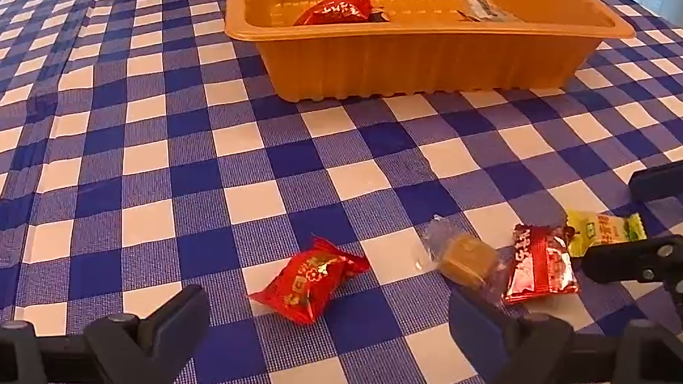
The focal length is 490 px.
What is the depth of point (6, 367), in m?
0.075
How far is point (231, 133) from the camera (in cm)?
28.7
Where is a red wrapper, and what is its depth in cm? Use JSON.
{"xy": [301, 290], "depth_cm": 18.3}
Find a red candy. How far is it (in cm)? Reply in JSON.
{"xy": [341, 6], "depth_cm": 34.0}
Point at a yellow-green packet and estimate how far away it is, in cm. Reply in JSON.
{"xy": [592, 228], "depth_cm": 21.5}
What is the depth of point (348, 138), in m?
0.284
